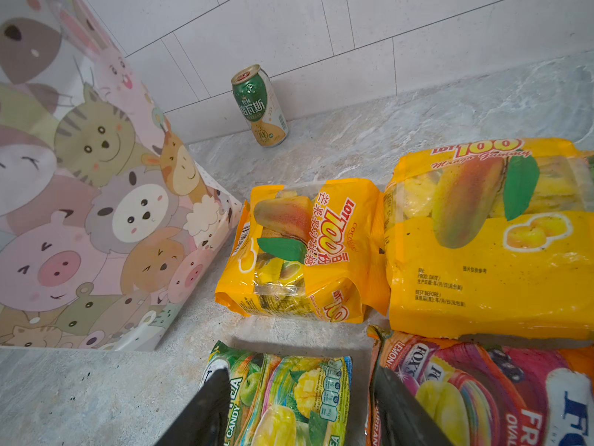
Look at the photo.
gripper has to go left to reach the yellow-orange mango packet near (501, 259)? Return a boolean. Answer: false
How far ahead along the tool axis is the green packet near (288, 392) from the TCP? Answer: 0.058 m
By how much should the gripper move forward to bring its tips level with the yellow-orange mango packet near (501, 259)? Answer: 0.089 m
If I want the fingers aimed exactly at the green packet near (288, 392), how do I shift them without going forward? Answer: 0.008 m left, then 0.092 m down
